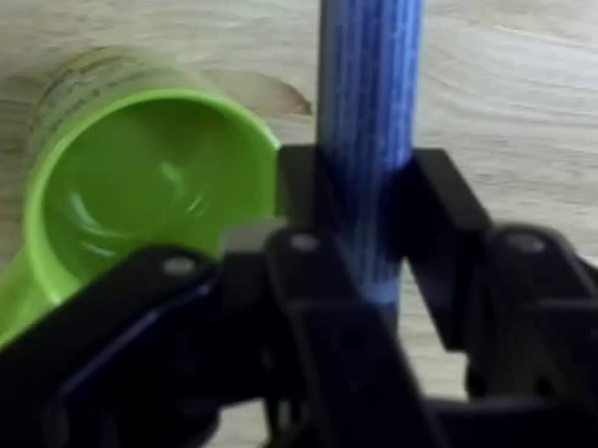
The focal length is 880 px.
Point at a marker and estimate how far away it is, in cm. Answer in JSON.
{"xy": [374, 6], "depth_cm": 15.5}
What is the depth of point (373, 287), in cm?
17.1
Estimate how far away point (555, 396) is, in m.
0.097
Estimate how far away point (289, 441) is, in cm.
9.1
